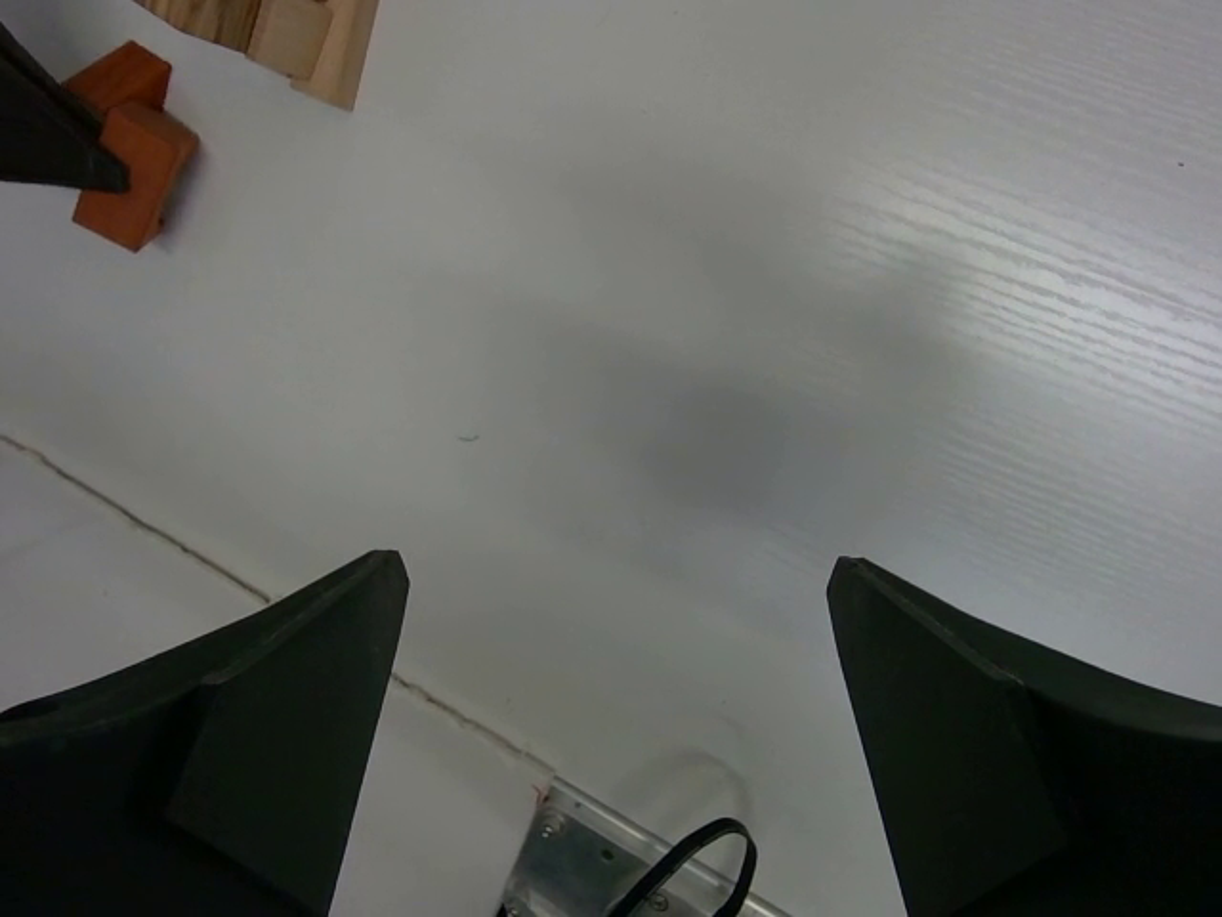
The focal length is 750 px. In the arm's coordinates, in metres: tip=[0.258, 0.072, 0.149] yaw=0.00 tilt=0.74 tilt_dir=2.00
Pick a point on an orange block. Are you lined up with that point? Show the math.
Orange block: pixel (146, 138)
Where the gripper would land, going straight down: (762, 444)
Gap right in the image: about -0.281 m
Gap up in the image: about 0.133 m
Image right, in the arm's axes = (cos(yaw), sin(yaw)) = (cos(0.00), sin(0.00)) = (1.000, 0.000)
Image up, in the arm's axes = (-sin(yaw), cos(yaw)) = (0.000, 1.000)
Move = gap right * image right + gap up * image up = -0.281 * (1.000, 0.000) + 0.133 * (0.000, 1.000) = (-0.281, 0.133) m
New position = tip + move = (0.258, 0.072) + (-0.281, 0.133) = (-0.023, 0.205) m
Length of the move = sqrt((-0.281)^2 + 0.133^2) = 0.311 m
Lined up (within 0.02 m)? 0.311 >= 0.02, so no
